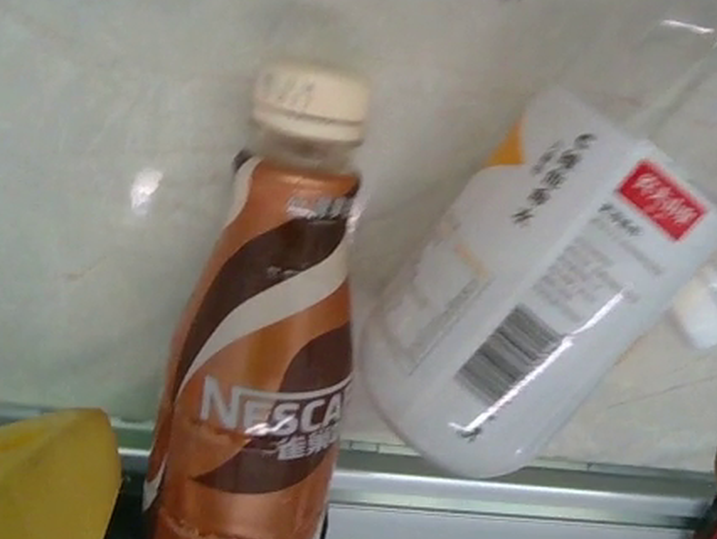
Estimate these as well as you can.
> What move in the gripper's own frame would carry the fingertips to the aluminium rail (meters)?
Shift 0.047 metres to the right, 0.171 metres down and 0.122 metres forward.
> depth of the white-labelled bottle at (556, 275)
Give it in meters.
I'd estimate 0.166 metres.
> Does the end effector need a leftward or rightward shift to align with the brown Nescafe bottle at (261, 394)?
Going by the photo, left.
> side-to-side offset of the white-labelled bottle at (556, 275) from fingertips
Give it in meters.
0.036 metres to the right or so.
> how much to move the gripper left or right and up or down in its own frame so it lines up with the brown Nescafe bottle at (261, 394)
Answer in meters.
In gripper coordinates, pointing the fingers straight at the brown Nescafe bottle at (261, 394) calls for a shift of 0.041 metres to the left and 0.055 metres down.
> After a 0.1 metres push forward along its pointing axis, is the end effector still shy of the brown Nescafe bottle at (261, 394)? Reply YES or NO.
NO
